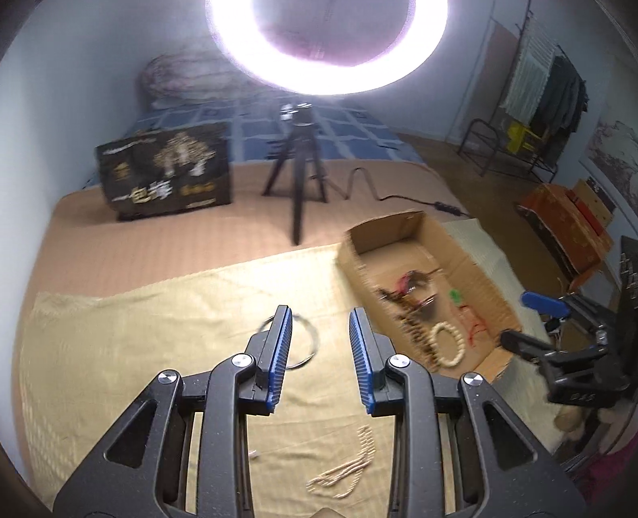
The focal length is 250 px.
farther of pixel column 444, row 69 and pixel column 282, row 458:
Pixel column 444, row 69
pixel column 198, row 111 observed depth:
28.2 inches
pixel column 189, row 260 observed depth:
12.6 inches
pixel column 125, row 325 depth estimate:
9.3 inches
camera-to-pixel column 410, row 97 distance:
57.0 inches
